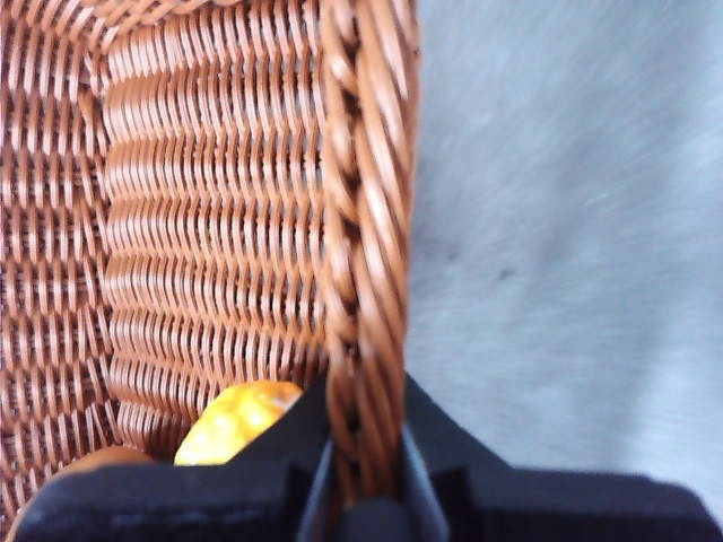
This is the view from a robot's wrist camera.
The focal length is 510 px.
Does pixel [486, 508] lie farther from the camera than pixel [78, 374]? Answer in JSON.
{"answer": false}
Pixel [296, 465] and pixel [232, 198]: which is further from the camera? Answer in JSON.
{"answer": "pixel [232, 198]"}
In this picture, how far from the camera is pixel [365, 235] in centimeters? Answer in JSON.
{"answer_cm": 8.6}
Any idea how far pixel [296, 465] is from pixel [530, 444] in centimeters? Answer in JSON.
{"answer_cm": 15.4}
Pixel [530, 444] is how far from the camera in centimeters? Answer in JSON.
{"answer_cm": 20.3}
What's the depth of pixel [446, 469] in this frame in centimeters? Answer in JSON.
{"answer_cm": 7.9}
